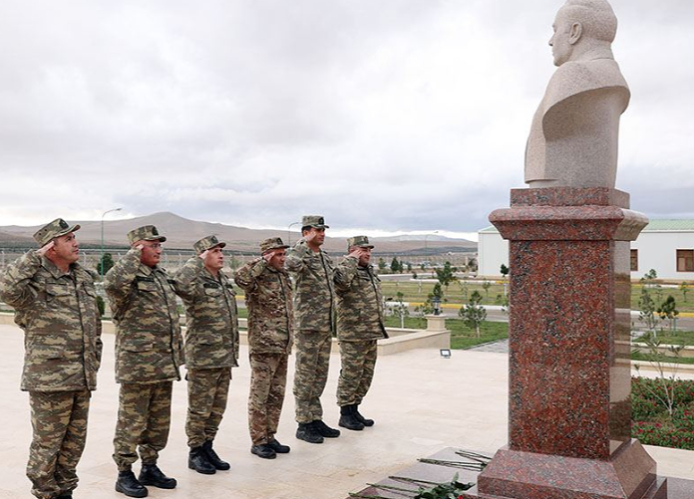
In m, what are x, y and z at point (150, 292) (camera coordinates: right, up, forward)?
(-1.36, -0.30, 4.88)

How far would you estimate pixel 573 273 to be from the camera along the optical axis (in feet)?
13.4

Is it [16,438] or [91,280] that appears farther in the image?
[16,438]

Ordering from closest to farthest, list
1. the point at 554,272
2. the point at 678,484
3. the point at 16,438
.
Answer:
the point at 554,272
the point at 678,484
the point at 16,438

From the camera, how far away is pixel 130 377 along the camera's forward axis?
4688 mm

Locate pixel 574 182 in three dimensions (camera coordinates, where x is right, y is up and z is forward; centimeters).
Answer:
(136, 40, 431)

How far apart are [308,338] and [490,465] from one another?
254 cm

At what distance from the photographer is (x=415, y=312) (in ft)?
70.0

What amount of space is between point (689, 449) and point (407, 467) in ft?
8.41

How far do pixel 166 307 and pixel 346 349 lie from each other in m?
2.36

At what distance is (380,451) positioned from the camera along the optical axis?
5.90 metres

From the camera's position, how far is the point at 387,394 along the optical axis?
27.5 feet

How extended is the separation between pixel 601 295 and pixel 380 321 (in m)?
3.08

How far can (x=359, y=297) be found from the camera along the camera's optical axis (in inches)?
270

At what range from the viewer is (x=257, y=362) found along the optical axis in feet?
18.8

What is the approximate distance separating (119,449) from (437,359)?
722cm

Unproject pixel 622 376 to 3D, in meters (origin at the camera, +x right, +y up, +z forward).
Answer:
(1.65, -0.76, 4.30)

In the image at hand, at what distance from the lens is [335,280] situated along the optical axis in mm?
6732

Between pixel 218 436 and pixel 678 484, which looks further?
pixel 218 436

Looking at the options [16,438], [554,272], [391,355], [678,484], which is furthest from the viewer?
[391,355]

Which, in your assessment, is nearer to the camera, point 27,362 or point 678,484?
point 27,362

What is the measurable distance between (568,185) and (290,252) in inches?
107

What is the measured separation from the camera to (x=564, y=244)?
4.10 metres
